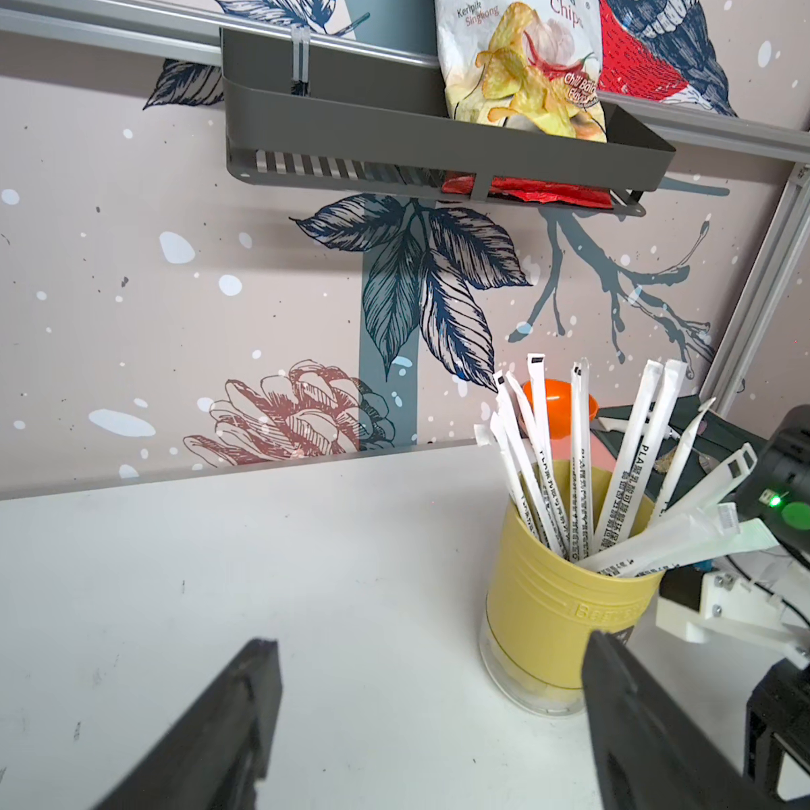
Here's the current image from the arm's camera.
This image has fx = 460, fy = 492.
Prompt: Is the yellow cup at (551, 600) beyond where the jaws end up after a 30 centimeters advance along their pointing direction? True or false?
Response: False.

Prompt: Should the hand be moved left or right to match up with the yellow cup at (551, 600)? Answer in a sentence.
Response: The side of the gripper that the yellow cup at (551, 600) is on is the right.

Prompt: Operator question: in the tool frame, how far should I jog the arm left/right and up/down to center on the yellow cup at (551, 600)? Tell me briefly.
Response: Move 7.8 centimeters right and 15.9 centimeters down.

